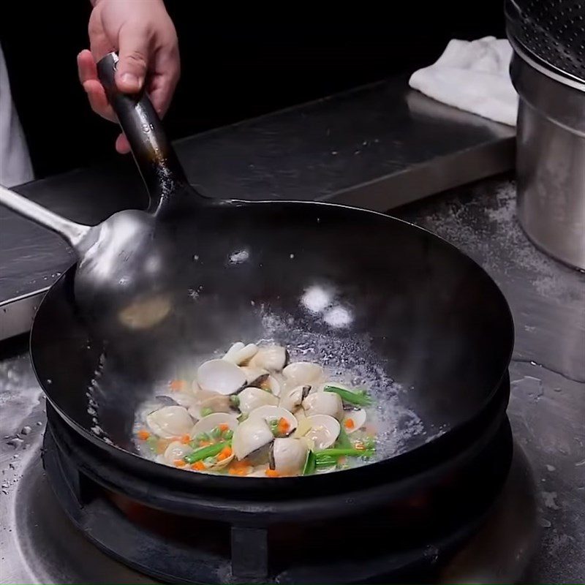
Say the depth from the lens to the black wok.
1.24 m.
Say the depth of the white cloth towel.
1.53 m.
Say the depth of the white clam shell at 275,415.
1.10 m.
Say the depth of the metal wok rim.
0.94 m.
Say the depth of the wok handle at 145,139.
1.20 m.
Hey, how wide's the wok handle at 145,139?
0.03 m.
